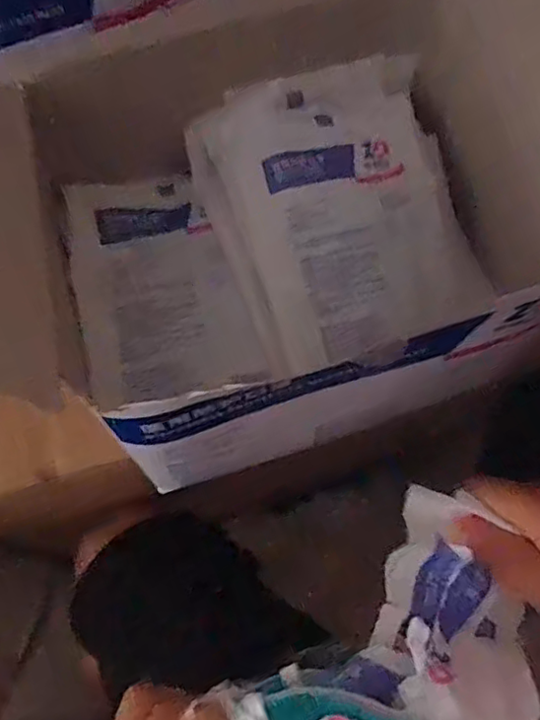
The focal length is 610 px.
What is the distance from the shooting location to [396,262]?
1.233 ft

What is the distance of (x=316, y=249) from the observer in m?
0.367

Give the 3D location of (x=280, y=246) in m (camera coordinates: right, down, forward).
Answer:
(0.006, -0.068, 0.368)

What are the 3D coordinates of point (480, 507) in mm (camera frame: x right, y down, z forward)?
(98, 68, 280)

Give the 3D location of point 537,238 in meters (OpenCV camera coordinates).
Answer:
(0.174, -0.079, 0.394)

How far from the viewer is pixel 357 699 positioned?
0.259 meters

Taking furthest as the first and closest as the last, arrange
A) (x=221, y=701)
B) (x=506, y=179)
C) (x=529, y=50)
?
(x=506, y=179) > (x=529, y=50) > (x=221, y=701)

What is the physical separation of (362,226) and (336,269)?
0.033m

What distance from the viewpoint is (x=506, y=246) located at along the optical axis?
1.346 ft

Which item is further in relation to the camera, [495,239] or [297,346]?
[495,239]

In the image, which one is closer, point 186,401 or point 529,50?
point 186,401

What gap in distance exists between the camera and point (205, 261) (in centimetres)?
37.9

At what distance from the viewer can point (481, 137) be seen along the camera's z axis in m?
0.393

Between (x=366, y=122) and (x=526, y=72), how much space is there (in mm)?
97

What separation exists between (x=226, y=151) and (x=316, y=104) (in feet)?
0.209

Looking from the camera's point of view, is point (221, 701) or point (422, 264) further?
point (422, 264)

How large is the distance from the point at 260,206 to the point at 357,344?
0.340 feet

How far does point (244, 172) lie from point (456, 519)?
0.787ft

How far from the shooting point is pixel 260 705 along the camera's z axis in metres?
0.252

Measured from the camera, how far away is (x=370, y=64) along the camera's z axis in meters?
0.395

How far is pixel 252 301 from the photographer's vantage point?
36.5 centimetres

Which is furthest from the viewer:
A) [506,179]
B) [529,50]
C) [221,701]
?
[506,179]

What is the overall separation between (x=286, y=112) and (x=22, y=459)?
0.964 feet
